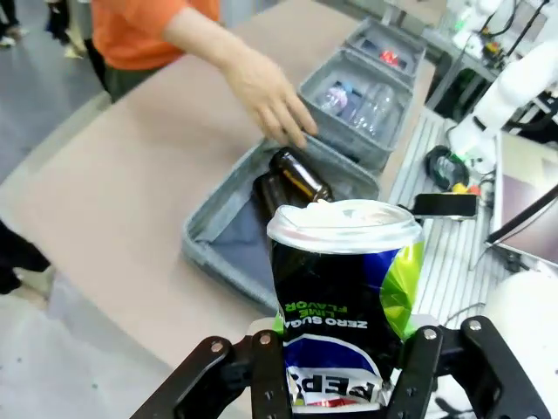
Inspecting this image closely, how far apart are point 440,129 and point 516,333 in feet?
2.971

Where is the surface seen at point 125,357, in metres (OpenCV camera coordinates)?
(-0.621, 0.578, 1.081)

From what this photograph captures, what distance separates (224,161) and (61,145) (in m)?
1.348

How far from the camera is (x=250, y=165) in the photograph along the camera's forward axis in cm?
53.9

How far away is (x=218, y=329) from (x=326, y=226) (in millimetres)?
389

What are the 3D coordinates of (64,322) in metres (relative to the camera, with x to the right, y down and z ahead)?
(-0.917, 0.462, 1.073)

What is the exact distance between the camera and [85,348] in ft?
3.447

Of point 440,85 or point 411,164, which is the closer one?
point 411,164

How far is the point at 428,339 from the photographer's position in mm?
92

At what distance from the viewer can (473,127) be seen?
0.845m

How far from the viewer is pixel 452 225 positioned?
2.667 ft

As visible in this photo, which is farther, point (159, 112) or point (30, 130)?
point (30, 130)

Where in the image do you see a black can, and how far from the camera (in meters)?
(344, 288), 0.098 meters

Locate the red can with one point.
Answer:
(390, 58)

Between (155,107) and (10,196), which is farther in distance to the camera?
(10,196)

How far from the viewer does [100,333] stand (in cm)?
110.1

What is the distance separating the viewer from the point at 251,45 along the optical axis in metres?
0.781

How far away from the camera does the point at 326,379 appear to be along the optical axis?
10.8 centimetres

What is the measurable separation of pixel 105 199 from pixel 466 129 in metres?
1.024
